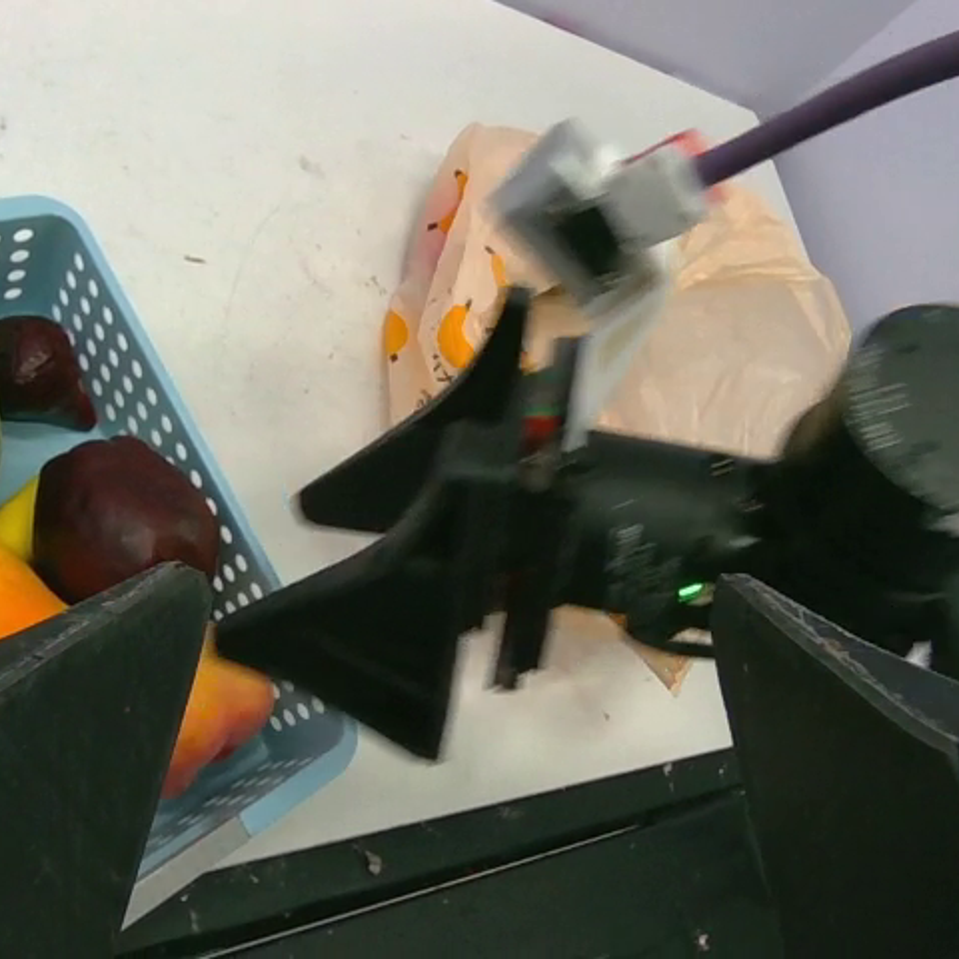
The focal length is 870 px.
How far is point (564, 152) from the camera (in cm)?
19.9
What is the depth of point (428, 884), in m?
0.47
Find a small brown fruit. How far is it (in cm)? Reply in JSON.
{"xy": [32, 370], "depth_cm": 39.9}
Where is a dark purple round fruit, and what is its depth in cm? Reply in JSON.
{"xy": [116, 516], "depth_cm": 35.5}
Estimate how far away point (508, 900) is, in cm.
48.6
